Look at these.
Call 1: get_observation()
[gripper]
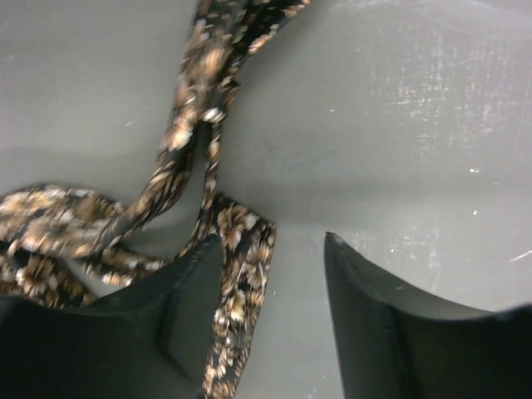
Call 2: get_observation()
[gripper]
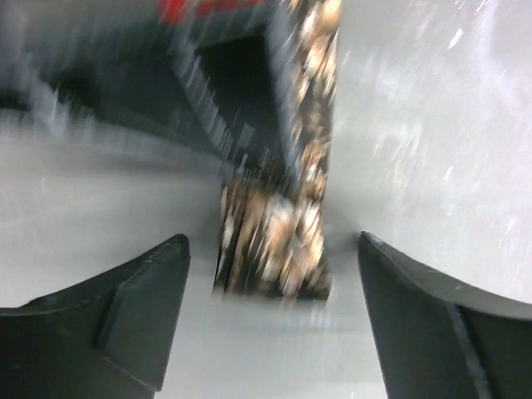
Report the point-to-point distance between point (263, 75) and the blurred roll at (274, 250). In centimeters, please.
about 6.3 centimetres
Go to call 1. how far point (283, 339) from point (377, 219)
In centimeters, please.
about 9.9 centimetres
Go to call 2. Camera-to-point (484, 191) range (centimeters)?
about 14.4 centimetres
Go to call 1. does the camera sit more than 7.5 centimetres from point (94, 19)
yes
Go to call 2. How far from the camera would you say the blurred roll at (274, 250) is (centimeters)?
about 12.3 centimetres
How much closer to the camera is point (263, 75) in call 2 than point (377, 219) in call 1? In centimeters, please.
7.9 centimetres
